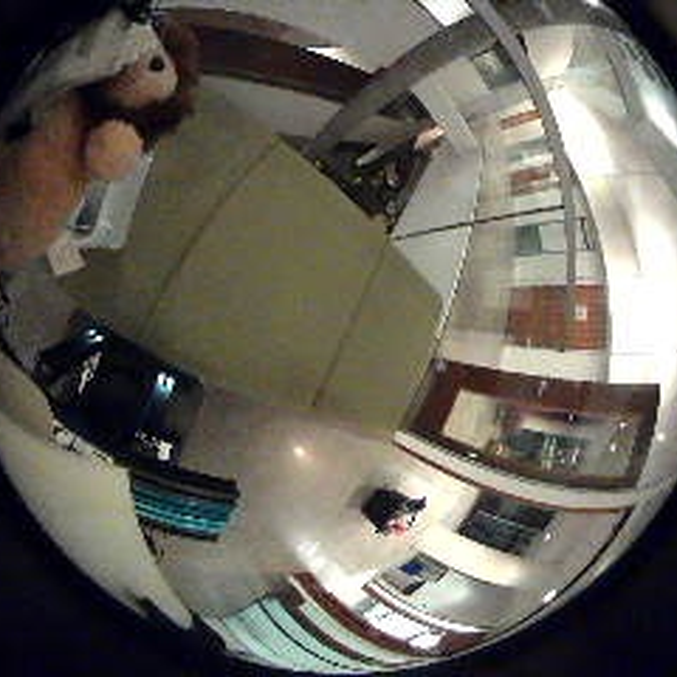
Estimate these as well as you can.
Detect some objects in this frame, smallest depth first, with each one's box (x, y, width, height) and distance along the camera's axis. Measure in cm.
green partition panel: [141, 144, 245, 262], 57.8 cm
green partition panel: [316, 245, 127, 184], 86.1 cm

